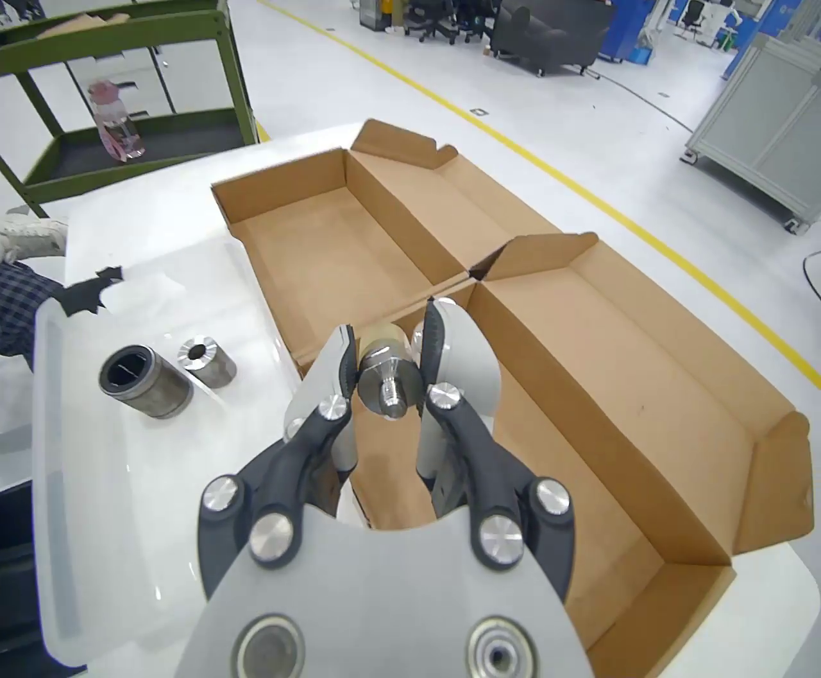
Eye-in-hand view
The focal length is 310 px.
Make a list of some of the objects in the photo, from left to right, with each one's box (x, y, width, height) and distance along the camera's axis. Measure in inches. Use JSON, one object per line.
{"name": "green utility cart", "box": [0, 0, 258, 216], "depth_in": 34.1}
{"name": "white plastic tray", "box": [33, 237, 266, 429], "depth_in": 10.7}
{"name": "white drawer cabinet", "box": [67, 49, 106, 67], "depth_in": 56.5}
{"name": "pink water bottle", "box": [89, 80, 56, 82], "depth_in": 34.2}
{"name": "small metal cylinder", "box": [99, 345, 94, 74], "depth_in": 11.7}
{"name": "small metal cylinder", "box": [177, 335, 60, 54], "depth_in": 12.3}
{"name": "open cardboard box", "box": [212, 120, 343, 248], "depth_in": 18.8}
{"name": "open cardboard box", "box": [353, 234, 460, 444], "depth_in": 9.7}

